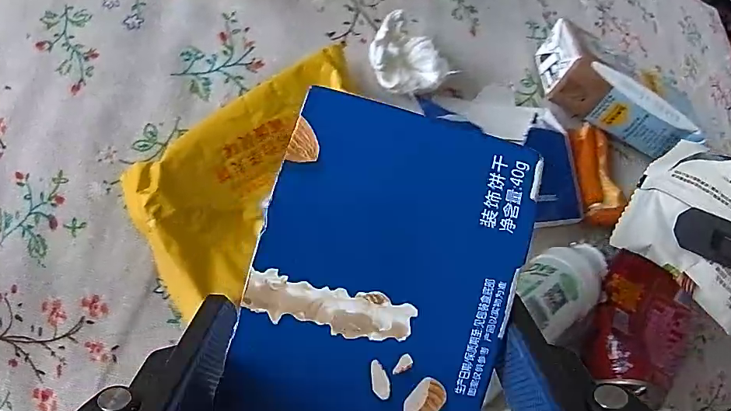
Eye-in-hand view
(1) Starting at the middle of the photo, does the path to the yellow packet @ <209, 192> head away from or towards the left border?
Solution: towards
(2) Sweeping the crumpled tissue away from the yellow packet @ <209, 192> means moving it which way in the image, left or right?
Solution: right
(3) Taking horizontal pixel position as a number rising toward the right, does the crumpled tissue score lower than the white bottle @ <559, 287>?
Solution: yes
